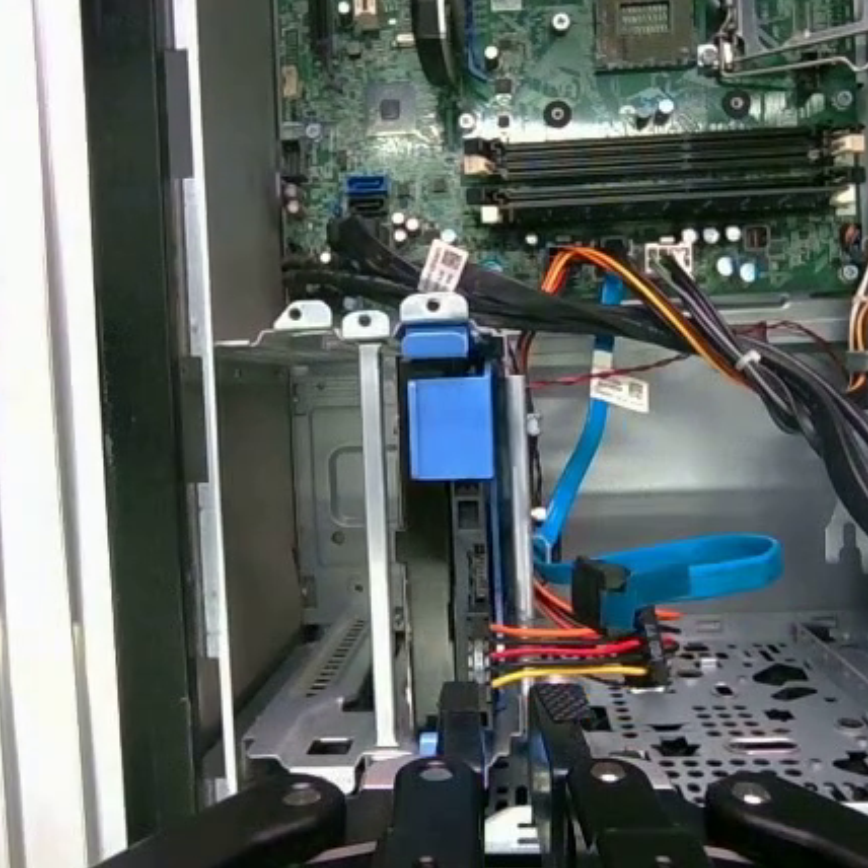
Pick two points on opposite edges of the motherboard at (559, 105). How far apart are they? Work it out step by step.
True size ≈ 24.5 cm
Opposite edges: (282, 105), (858, 105)
Apparent size = 858 - 282 = 576 px
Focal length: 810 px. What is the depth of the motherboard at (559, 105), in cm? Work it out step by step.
Depth = focal length × true size / apparent size = 810 × 24.5 / 576 = 34.5 cm
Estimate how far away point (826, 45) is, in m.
0.331
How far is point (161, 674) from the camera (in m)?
0.198
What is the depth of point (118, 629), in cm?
19.9
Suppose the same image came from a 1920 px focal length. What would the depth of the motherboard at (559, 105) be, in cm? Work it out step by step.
Depth = focal length × true size / apparent size = 1920 × 24.5 / 576 = 81.7 cm
